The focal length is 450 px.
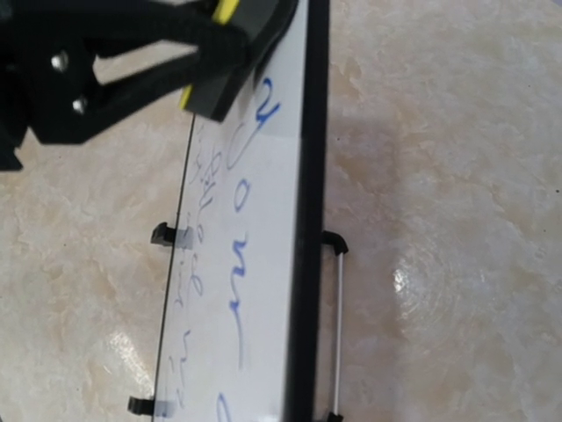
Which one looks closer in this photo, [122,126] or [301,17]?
[301,17]

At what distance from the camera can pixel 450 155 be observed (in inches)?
14.25

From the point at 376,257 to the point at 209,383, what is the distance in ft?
0.73

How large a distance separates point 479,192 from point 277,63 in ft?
0.86

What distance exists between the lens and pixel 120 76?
51.2 cm

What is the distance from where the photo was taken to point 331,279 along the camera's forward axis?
355 mm

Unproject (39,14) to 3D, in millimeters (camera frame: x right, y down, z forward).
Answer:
(-71, -59, 119)

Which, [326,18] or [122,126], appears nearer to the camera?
[326,18]

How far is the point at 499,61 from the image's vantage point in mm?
379

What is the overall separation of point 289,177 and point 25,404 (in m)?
0.43

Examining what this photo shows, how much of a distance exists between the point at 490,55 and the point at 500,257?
0.633ft

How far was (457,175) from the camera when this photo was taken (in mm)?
355

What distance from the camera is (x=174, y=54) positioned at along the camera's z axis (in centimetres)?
49.8

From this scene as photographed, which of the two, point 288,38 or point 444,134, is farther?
point 444,134

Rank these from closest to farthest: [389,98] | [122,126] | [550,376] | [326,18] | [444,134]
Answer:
[326,18]
[550,376]
[444,134]
[389,98]
[122,126]

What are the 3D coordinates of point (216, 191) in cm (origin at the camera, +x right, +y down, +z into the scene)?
(-2.9, -1.0, 21.0)

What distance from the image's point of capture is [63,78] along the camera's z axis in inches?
5.54

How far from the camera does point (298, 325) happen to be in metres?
0.10

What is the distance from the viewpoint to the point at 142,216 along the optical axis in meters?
0.43

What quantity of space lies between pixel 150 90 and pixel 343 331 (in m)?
0.25

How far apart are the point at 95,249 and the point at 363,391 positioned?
289mm

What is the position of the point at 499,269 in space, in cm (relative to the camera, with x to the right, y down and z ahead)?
(17.0, 4.4, 32.0)

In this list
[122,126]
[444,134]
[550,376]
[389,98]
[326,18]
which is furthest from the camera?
[122,126]
